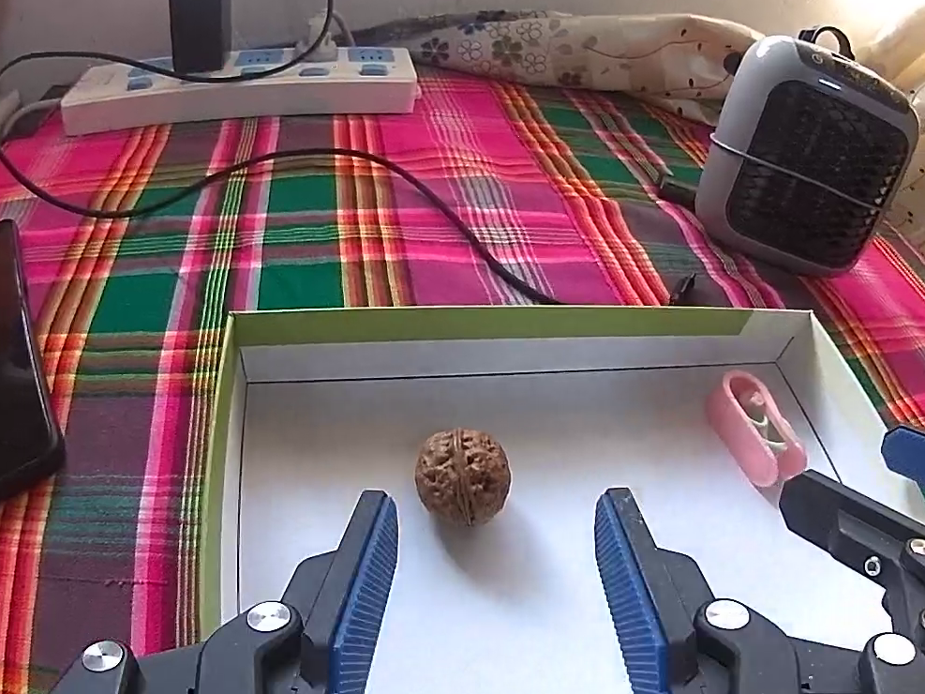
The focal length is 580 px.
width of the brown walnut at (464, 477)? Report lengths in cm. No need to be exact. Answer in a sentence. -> From the image, the width of the brown walnut at (464, 477) is estimated at 3 centimetres.
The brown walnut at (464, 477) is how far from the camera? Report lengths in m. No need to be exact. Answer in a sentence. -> The z-distance from the camera to the brown walnut at (464, 477) is 0.16 metres.
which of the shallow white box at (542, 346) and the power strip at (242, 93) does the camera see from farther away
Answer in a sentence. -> Of the shallow white box at (542, 346) and the power strip at (242, 93), the more distant from the viewpoint is the power strip.
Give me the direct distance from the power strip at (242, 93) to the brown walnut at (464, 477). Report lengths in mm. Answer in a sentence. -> The straight-line distance between the power strip at (242, 93) and the brown walnut at (464, 477) is 304 millimetres.
